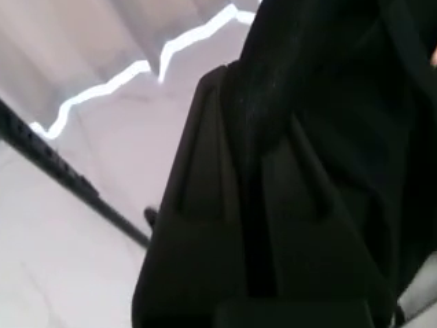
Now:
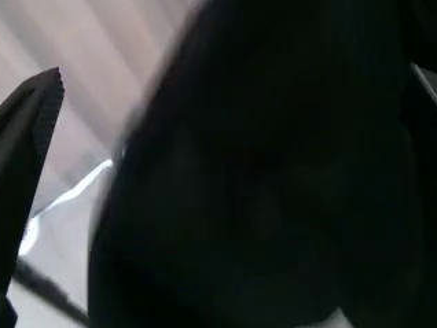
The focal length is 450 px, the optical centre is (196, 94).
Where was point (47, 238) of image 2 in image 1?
[75, 125]
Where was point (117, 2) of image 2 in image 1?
out of view
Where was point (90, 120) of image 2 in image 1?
[129, 19]
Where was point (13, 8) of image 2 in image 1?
out of view
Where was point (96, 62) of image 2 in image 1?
out of view
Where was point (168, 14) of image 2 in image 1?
out of view
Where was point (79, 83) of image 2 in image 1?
out of view
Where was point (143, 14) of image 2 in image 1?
out of view
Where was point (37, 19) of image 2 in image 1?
out of view
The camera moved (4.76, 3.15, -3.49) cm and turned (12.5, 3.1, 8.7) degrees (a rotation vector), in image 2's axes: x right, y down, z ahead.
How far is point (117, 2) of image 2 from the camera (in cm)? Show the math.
Same point in image 1: out of view, so can't triangulate
Estimated depth ~ 141.0 cm
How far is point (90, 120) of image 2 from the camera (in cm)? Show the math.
Same point in image 1: (129, 19)
Lens distortion: small
With the camera's turn undone = (129, 19) rotated by (-12.5, -3.1, -8.7) degrees = (102, 130)
Disparity in x = 102 - 90 = 12 px
Pixels from centre = 102 - 196 = -94 px
Depth = (focal length * move right - pixels from centre * move ahead) / disparity = (450 * 4.76 - (-94) * (-3.49)) / 12 = (2142 - 328.06) / 12 = 1813.94 / 12 = 151.2 cm
